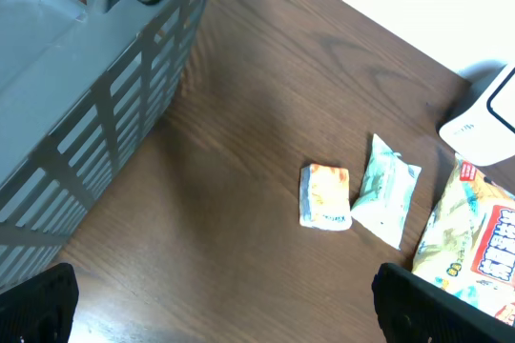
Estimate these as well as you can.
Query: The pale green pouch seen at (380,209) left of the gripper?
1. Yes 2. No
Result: 2
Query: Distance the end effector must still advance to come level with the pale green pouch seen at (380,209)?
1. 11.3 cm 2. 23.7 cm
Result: 2
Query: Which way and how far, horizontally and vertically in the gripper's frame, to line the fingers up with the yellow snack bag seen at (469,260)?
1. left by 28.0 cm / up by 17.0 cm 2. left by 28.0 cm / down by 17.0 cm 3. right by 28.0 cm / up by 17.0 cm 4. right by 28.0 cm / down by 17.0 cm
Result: 4
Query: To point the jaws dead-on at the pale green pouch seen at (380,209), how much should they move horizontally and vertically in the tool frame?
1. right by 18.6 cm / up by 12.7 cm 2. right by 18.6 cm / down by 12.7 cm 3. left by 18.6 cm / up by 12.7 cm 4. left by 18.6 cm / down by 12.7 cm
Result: 2
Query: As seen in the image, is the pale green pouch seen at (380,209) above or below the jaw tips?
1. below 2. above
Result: 2
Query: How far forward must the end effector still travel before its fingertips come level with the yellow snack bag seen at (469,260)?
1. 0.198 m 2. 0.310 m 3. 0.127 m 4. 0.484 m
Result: 1
